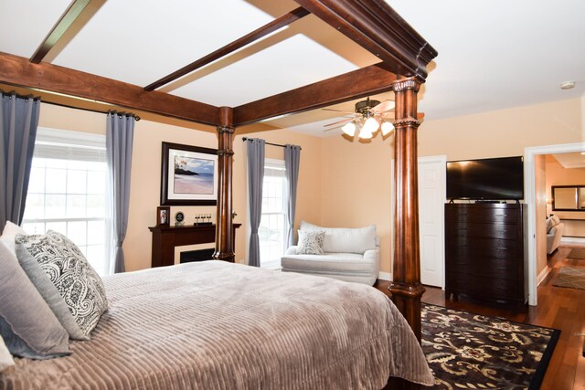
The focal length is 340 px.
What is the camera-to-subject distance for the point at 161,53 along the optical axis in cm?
288

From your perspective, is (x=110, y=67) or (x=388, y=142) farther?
(x=388, y=142)

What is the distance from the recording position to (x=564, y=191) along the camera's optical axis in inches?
450

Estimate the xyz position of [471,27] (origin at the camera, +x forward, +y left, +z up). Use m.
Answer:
(2.48, -1.31, 1.23)

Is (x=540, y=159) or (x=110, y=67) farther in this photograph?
(x=540, y=159)

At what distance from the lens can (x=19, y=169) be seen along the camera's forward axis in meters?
3.21

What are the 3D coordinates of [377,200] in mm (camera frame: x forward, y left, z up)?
(5980, -1500, -97)

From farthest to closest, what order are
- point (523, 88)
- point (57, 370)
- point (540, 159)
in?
point (540, 159), point (523, 88), point (57, 370)

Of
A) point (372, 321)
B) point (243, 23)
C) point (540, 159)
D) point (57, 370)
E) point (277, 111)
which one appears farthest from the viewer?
point (540, 159)

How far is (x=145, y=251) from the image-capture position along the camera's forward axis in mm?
4250

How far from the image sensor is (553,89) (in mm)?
3830

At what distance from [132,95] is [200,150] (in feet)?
6.77

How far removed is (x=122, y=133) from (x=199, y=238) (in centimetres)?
163

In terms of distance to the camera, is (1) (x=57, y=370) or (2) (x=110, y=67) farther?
(2) (x=110, y=67)

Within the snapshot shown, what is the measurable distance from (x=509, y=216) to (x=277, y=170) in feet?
11.6

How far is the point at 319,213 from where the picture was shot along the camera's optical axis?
22.5 feet

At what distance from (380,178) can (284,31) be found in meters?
3.90

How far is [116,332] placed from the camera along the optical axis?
134 centimetres

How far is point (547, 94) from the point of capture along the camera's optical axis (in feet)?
13.1

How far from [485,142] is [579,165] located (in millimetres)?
8388

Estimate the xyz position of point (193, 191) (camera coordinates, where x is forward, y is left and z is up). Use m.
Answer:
(4.75, 1.40, 0.05)

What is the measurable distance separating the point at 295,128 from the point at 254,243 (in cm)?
215

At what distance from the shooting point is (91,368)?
1.07 meters
